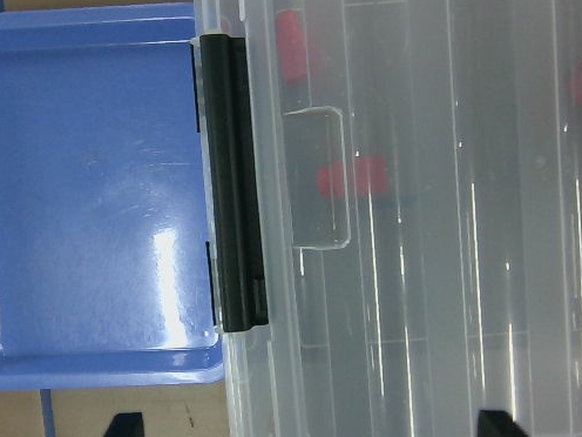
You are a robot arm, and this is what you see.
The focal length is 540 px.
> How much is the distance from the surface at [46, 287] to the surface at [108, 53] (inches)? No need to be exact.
9 in
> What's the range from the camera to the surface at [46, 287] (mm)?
505 mm
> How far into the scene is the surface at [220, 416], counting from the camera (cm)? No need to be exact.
51 cm
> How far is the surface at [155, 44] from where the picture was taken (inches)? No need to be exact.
19 in
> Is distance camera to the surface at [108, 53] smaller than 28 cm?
no
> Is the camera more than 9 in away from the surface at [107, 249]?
yes
